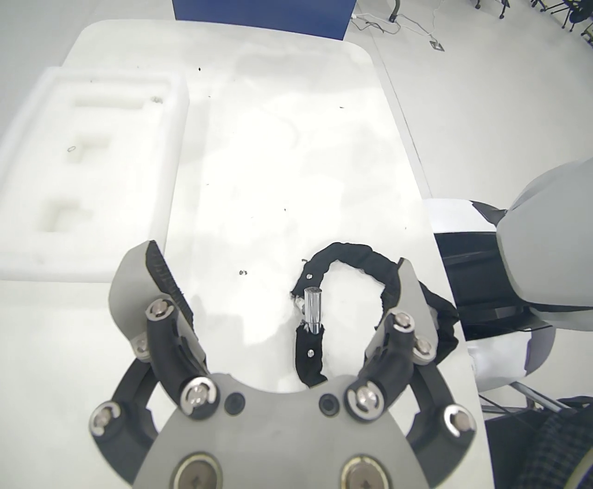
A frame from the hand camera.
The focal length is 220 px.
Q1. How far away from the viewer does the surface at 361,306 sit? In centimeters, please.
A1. 27.6 cm

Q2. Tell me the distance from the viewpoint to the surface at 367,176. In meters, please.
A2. 0.353 m

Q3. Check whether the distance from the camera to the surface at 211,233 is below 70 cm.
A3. yes

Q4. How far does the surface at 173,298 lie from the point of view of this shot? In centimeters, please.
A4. 9.3 cm

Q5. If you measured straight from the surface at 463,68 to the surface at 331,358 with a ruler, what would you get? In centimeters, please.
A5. 270.2 cm

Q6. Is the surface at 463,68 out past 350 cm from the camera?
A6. no

